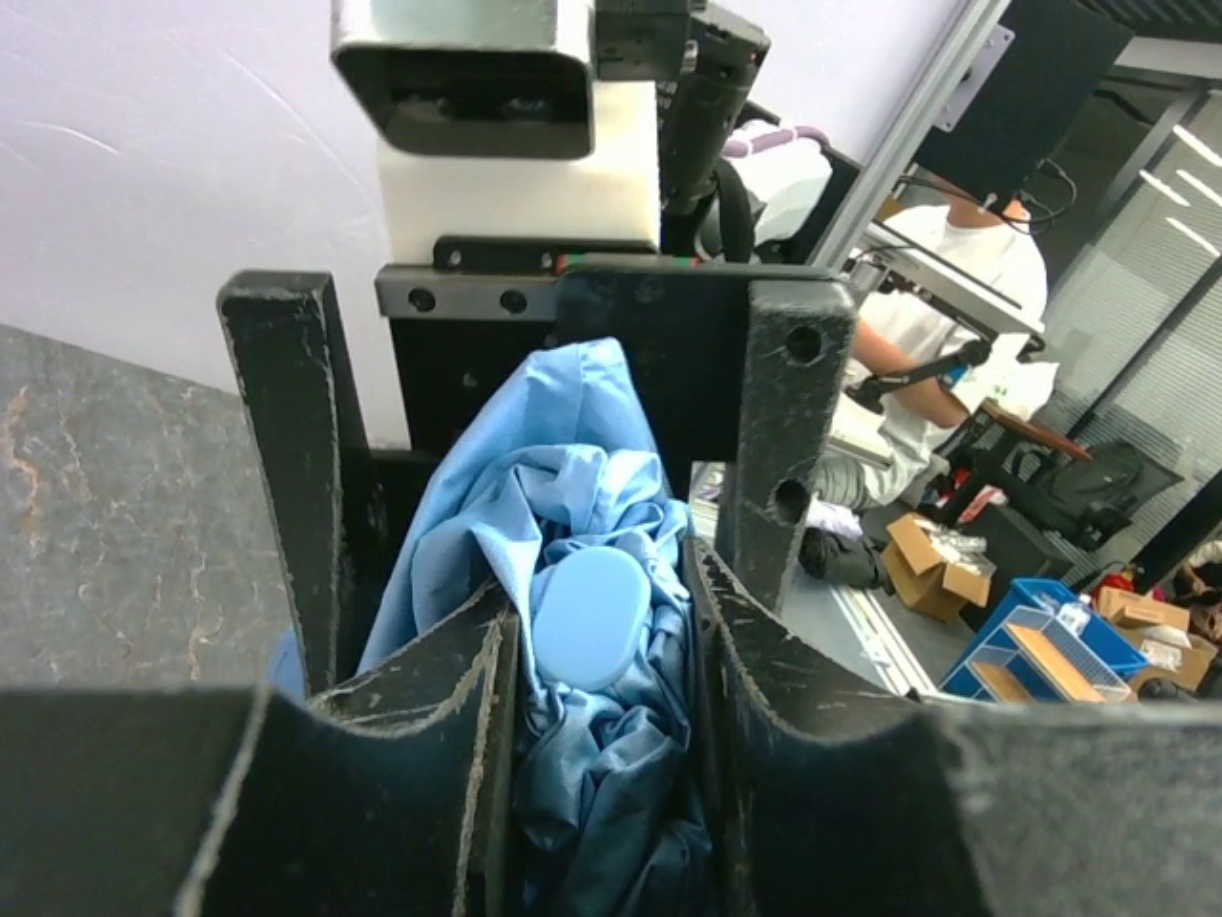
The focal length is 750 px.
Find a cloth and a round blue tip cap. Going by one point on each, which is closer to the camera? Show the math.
Cloth: pixel (554, 476), depth ≈ 13.0 cm
Round blue tip cap: pixel (592, 612), depth ≈ 10.5 cm
Comparison: 10.5 < 13.0
Answer: round blue tip cap
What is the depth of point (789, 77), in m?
0.702
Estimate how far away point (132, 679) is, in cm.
42.9
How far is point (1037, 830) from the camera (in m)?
0.030
